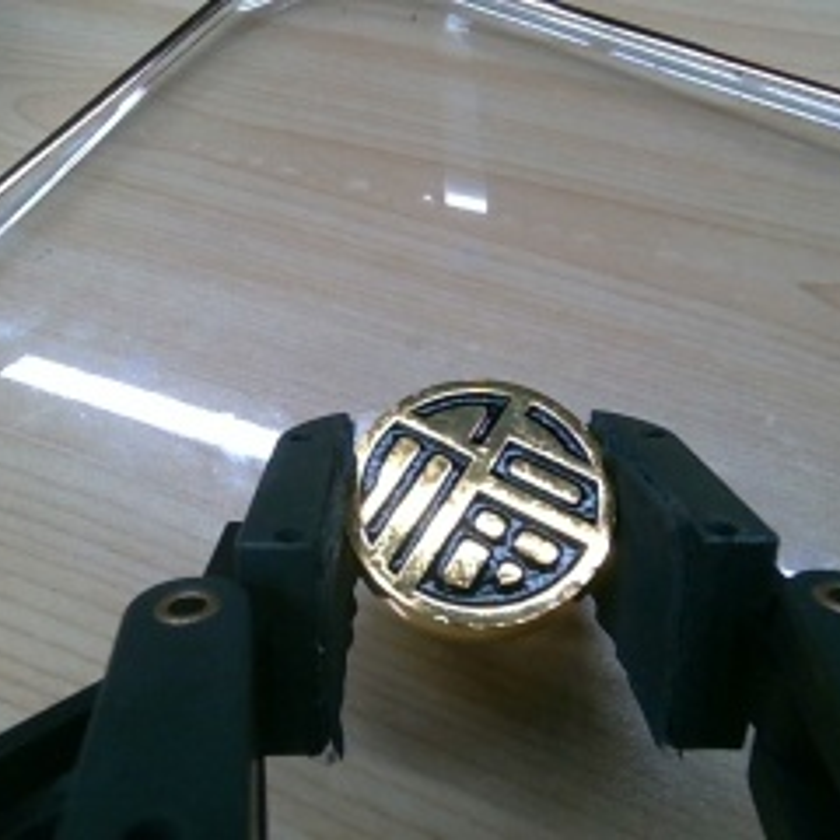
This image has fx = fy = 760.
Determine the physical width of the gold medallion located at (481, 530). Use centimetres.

My estimate is 2.8 centimetres.

